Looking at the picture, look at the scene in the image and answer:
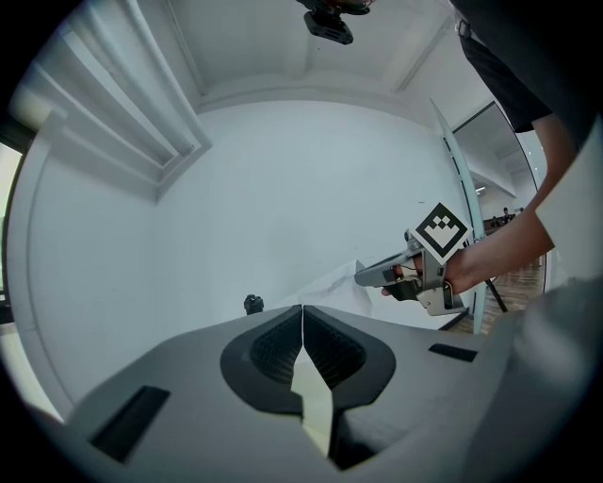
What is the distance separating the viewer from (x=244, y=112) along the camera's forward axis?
101.8cm

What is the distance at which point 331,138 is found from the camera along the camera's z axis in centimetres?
103.8

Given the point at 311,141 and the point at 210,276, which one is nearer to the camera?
the point at 210,276

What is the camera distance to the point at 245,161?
3.207ft

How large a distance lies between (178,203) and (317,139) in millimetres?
1255

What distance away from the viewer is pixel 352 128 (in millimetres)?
1063

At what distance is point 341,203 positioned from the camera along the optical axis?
3.273ft

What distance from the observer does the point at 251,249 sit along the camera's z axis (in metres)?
0.930

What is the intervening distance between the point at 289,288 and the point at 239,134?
130.8 centimetres

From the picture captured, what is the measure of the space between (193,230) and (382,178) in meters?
1.552

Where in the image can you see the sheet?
(330, 283)

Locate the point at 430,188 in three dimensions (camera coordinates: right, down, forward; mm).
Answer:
(1255, -513, 1076)

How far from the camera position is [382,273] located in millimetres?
208

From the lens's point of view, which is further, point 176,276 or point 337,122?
point 337,122

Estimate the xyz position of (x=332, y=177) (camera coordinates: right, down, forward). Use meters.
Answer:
(0.224, -0.471, 1.009)

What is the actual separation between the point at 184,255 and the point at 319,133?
1.460 m

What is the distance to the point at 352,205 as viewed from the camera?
1.002 meters

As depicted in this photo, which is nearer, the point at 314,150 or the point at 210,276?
the point at 210,276
